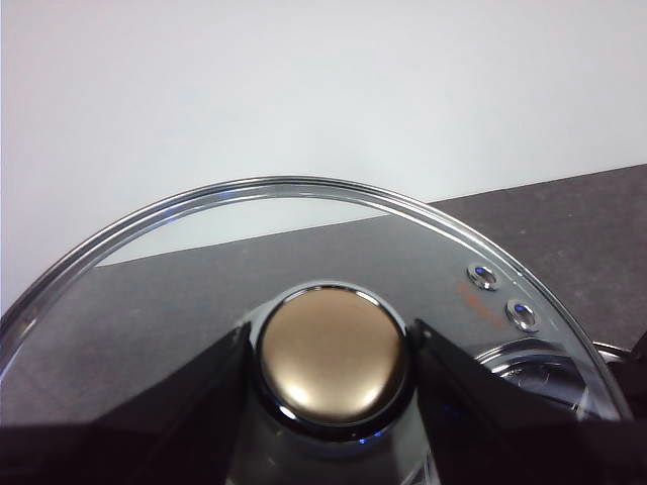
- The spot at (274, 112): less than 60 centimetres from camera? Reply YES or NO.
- NO
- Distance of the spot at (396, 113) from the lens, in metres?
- Estimated at 0.782 metres.
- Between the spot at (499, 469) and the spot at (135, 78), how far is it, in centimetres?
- They're about 78.0 centimetres apart.
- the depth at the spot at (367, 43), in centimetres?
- The depth is 72.3 centimetres.
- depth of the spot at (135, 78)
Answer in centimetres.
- It's roughly 71.8 centimetres from the lens.
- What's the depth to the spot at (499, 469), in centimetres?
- Its depth is about 7.5 centimetres.
